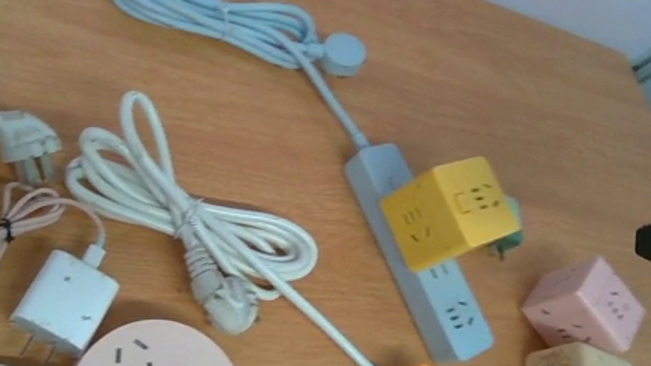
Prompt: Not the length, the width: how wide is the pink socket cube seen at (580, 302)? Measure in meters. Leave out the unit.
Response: 0.077

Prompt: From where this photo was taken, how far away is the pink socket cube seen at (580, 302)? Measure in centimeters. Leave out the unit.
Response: 45.4

